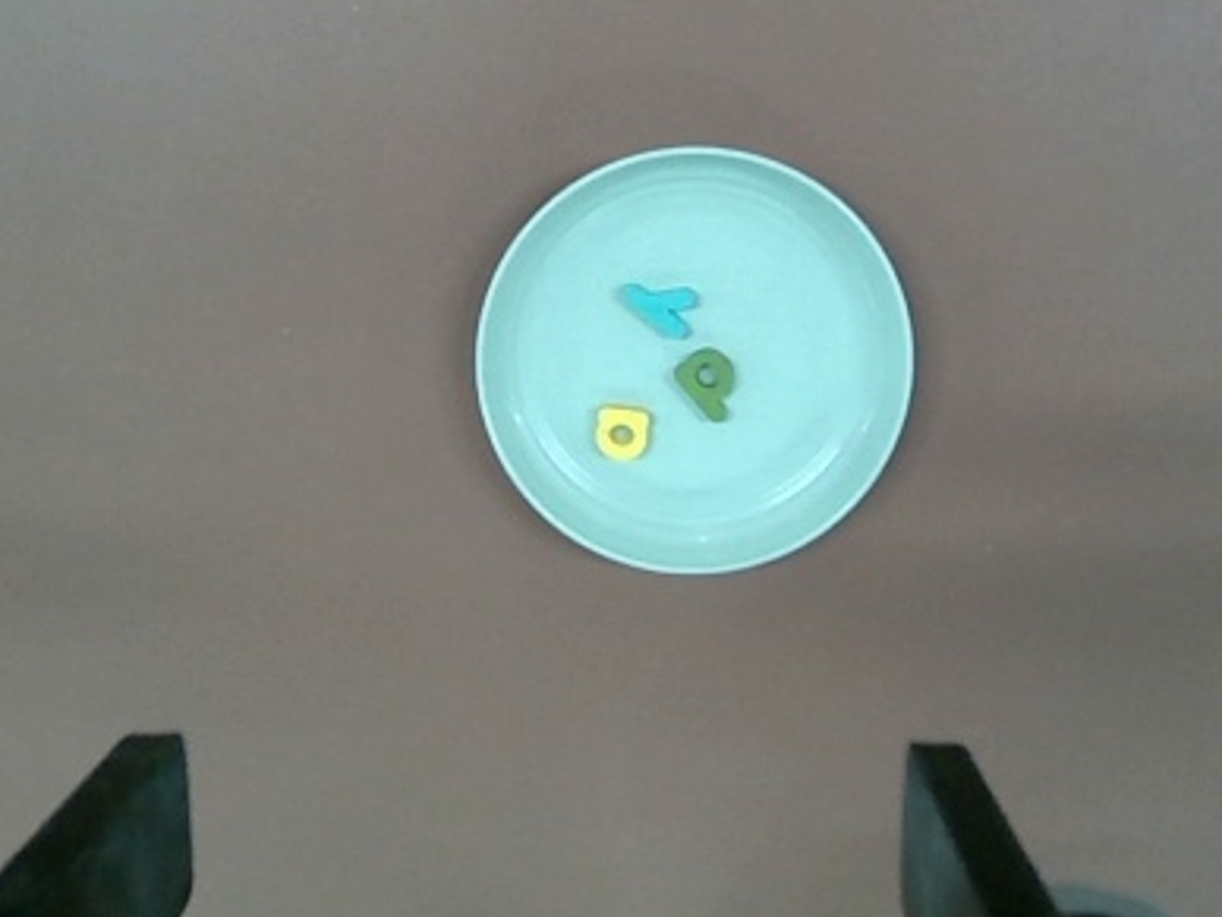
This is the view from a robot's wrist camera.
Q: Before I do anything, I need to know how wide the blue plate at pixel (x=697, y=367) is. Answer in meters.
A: I'd say 0.198 meters.
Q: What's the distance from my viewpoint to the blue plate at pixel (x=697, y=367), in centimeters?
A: About 57.3 centimeters from the camera.
